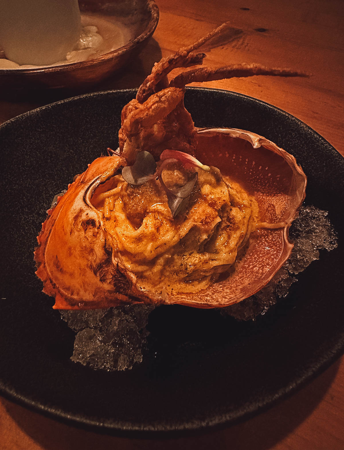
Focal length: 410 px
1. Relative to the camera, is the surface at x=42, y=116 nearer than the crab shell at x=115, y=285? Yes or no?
no
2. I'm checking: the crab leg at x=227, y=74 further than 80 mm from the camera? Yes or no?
yes
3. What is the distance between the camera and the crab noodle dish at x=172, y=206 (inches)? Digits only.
8.5
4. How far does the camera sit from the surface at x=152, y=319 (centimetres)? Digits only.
25.1
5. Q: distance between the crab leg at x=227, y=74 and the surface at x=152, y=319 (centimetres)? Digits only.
14.7
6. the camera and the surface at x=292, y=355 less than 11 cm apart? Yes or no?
no
